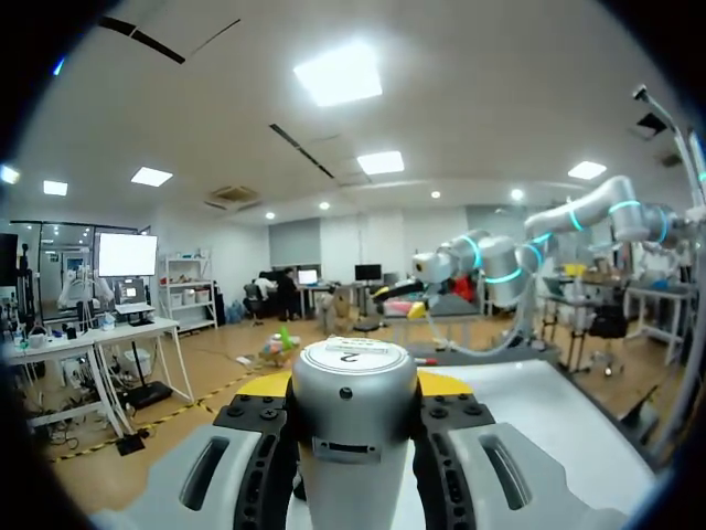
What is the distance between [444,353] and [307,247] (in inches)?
190.89

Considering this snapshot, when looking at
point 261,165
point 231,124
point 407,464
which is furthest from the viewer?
point 261,165

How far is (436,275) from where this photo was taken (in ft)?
1.764

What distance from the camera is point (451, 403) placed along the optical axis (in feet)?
0.228

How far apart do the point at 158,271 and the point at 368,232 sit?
446.4cm

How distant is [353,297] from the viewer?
4893 millimetres

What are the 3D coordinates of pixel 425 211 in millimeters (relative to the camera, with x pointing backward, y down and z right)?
(-4799, -1327, 1448)

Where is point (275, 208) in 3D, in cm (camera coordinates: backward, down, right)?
(-457.3, -136.0, -174.5)

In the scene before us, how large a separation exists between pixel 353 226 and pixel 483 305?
324.5 cm

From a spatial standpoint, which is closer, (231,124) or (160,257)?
(231,124)

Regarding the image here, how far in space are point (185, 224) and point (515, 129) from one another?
5.766 m

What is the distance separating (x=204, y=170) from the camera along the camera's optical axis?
8.453 ft

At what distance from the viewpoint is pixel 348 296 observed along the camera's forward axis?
15.387 ft

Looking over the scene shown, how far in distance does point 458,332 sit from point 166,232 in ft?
17.761

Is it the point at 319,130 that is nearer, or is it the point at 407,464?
the point at 407,464

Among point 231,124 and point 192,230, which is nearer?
point 231,124

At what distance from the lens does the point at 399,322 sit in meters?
1.589

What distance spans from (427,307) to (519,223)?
532.0 cm

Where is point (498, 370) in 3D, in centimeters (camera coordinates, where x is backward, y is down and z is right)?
(-55.7, 28.8, 41.2)

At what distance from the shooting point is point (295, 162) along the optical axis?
2.929m

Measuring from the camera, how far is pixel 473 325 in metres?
3.580

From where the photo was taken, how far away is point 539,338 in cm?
174.4

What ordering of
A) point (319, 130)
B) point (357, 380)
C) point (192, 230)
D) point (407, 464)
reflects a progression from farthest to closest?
point (192, 230), point (319, 130), point (407, 464), point (357, 380)
